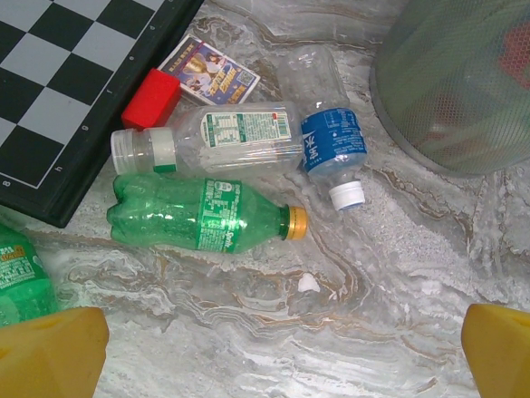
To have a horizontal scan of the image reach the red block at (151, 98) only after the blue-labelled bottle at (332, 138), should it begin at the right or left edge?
right

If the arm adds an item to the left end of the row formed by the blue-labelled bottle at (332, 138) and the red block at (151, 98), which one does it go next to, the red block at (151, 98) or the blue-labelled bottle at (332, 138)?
the red block

